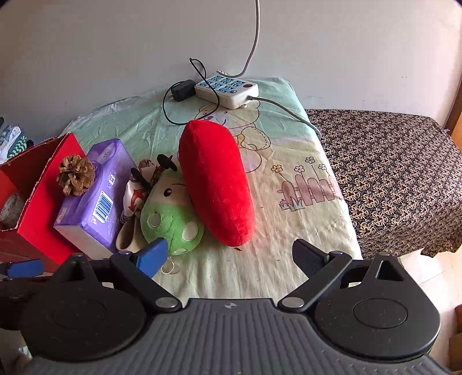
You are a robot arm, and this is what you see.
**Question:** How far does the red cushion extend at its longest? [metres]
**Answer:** Approx. 0.137 m.

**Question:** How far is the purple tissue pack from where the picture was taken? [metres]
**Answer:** Approx. 0.187 m.

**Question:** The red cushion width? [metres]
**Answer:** Approx. 0.062 m.

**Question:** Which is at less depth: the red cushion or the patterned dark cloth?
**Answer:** The red cushion.

